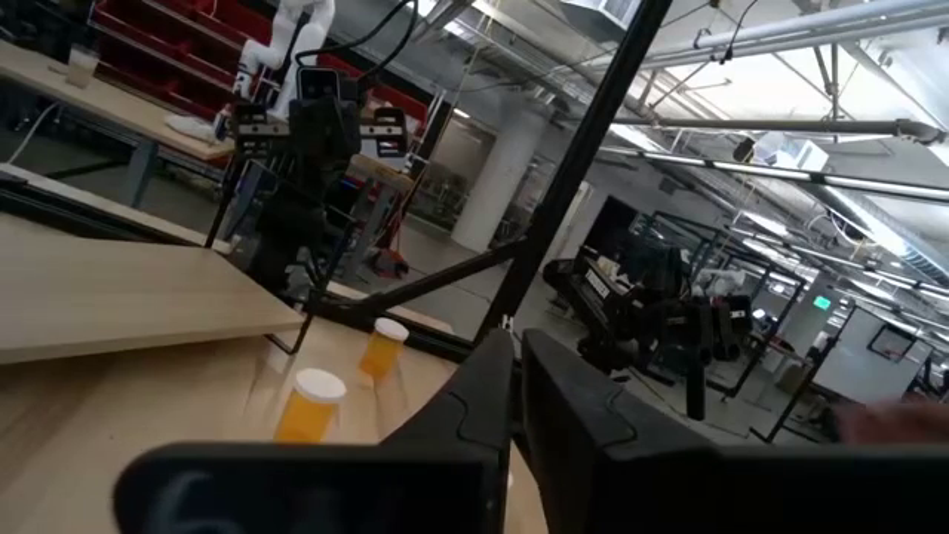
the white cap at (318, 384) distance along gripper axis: 26.0 cm
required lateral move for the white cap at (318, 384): left
